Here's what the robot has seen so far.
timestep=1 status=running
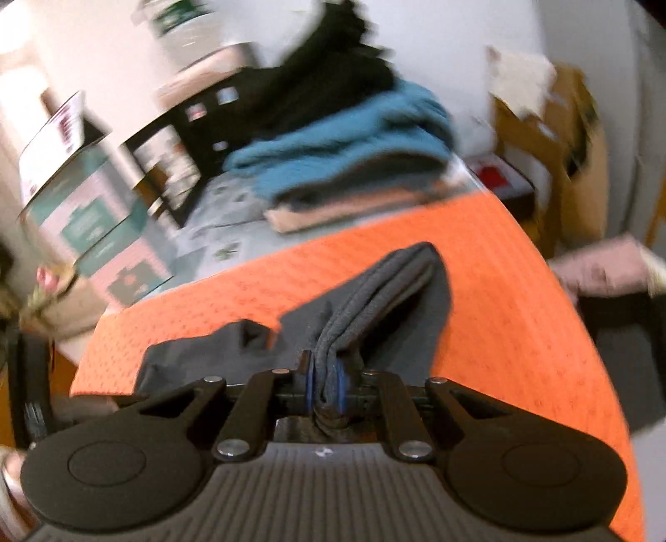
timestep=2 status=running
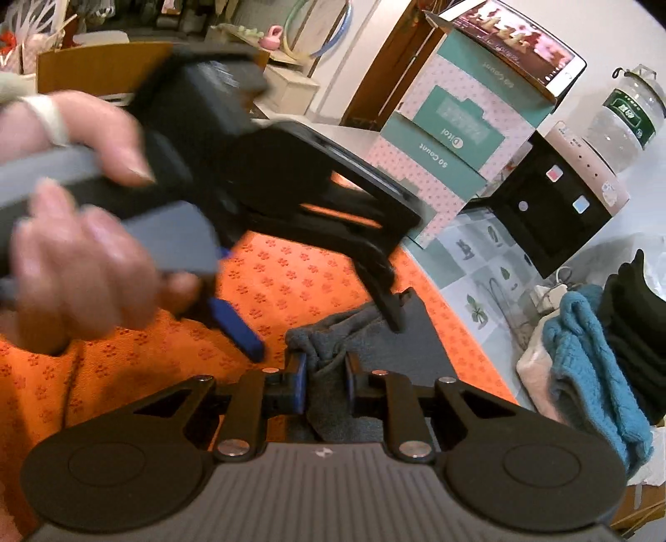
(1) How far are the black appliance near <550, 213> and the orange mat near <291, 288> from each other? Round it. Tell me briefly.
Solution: Around 29 inches, point to point.
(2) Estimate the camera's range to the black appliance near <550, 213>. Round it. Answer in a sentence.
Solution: Its depth is about 26 inches.
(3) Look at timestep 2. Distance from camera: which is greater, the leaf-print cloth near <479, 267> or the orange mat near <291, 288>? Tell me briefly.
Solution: Probably the leaf-print cloth.
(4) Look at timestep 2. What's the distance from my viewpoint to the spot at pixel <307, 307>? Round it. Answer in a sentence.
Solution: The camera is 12 inches from the spot at pixel <307, 307>.
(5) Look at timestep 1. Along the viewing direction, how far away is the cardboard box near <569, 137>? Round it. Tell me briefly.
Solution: Close to 21 inches.
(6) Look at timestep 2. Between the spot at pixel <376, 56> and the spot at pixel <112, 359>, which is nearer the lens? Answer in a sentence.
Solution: That's the spot at pixel <112, 359>.
